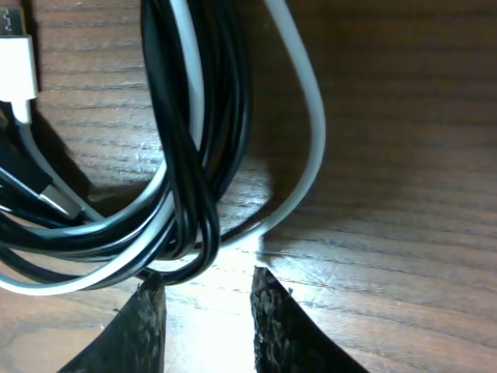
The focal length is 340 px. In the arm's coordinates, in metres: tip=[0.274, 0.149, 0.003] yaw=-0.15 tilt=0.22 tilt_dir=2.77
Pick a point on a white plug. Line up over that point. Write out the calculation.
White plug: at (7, 47)
Where the gripper would land: (211, 273)
Offset right in the image ≈ -0.055 m
Offset up in the image ≈ 0.069 m
Image right, in the arm's axes = (cos(yaw), sin(yaw)) = (cos(-0.15), sin(-0.15)) = (0.989, -0.149)
Image up, in the arm's axes = (-sin(yaw), cos(yaw)) = (0.149, 0.989)
Move = offset right × image right + offset up × image up = -0.055 × (0.989, -0.149) + 0.069 × (0.149, 0.989) = (-0.044, 0.076) m
New position = tip + move = (0.274, 0.149) + (-0.044, 0.076) = (0.230, 0.225) m
Distance to move = √((-0.044)² + 0.076²) = 0.088 m
Lined up already (within 0.02 m)? 0.088 ≥ 0.02, so no
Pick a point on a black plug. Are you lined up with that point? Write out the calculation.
Black plug: at (8, 164)
Where the gripper would land: (211, 273)
Offset right in the image ≈ -0.059 m
Offset up in the image ≈ 0.037 m
Image right, in the arm's axes = (cos(yaw), sin(yaw)) = (cos(-0.15), sin(-0.15)) = (0.989, -0.149)
Image up, in the arm's axes = (-sin(yaw), cos(yaw)) = (0.149, 0.989)
Move = offset right × image right + offset up × image up = -0.059 × (0.989, -0.149) + 0.037 × (0.149, 0.989) = (-0.053, 0.045) m
New position = tip + move = (0.274, 0.149) + (-0.053, 0.045) = (0.221, 0.194) m
Distance to move = √((-0.053)² + 0.045²) = 0.070 m
Lined up (within 0.02 m)? 0.070 ≥ 0.02, so no
